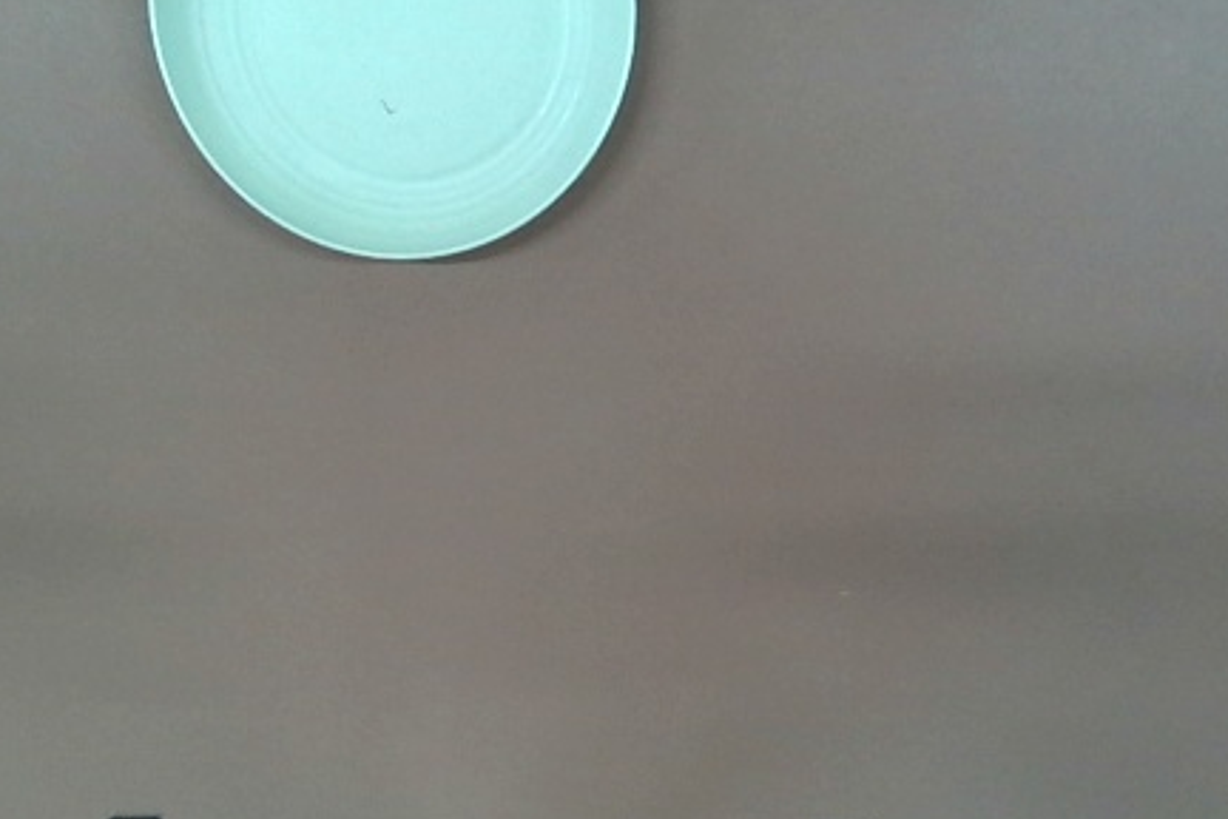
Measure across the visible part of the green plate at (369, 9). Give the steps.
True size ≈ 22.6 cm
Opposite edges: (152, 9), (635, 9)
Apparent size = 635 − 152 = 483 px
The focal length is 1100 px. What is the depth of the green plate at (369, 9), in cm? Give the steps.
Distance = focal length × true size / apparent size = 1100 × 22.6 / 483 = 51.5 cm
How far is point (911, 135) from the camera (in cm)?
54.8
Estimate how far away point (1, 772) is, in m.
0.660
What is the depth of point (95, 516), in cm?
61.0
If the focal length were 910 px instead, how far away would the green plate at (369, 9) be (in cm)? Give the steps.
Distance = focal length × true size / apparent size = 910 × 22.6 / 483 = 42.6 cm
